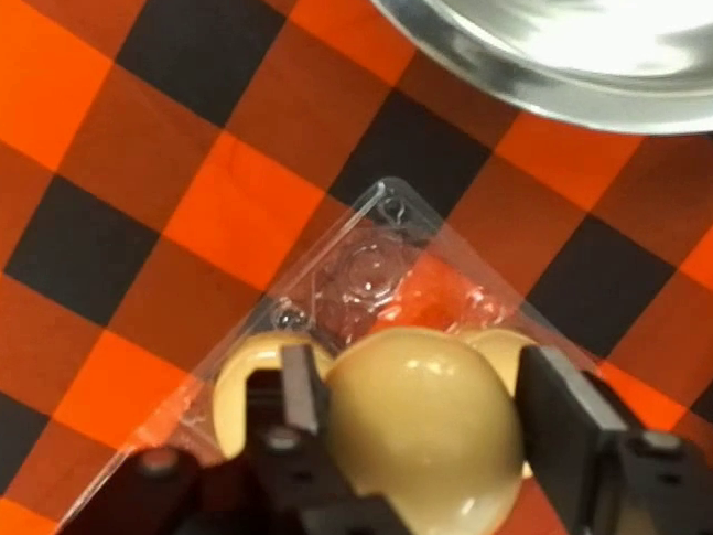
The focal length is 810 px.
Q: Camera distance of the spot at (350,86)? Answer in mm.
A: 265
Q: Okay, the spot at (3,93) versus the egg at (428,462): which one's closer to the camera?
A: egg at (428,462)
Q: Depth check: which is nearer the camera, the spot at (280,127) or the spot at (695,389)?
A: spot at (280,127)
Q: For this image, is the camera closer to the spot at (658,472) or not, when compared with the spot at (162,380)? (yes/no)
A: Yes
